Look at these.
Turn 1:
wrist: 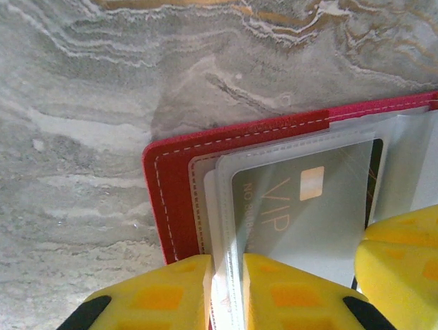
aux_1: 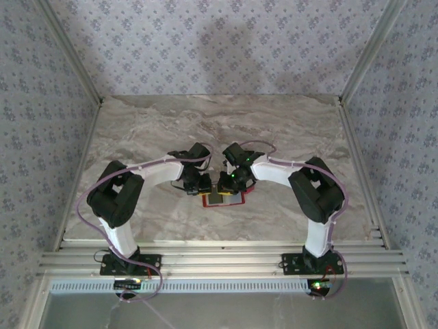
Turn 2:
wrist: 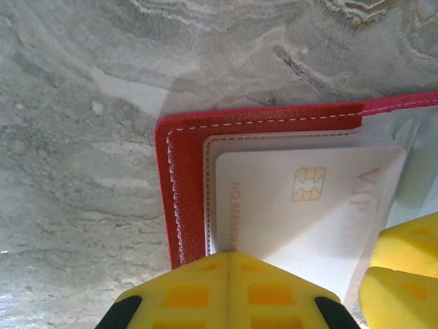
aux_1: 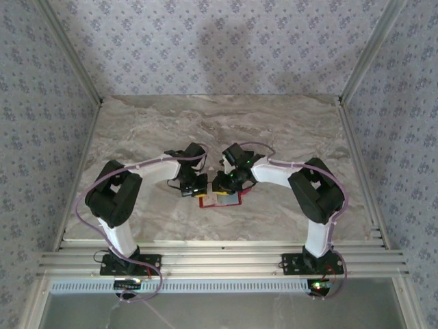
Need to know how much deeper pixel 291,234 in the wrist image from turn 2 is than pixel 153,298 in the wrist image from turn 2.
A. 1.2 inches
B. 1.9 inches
A. 1.2 inches
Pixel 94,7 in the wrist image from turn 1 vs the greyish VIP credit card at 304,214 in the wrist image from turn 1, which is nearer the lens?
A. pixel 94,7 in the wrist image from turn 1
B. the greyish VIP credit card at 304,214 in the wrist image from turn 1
A. pixel 94,7 in the wrist image from turn 1
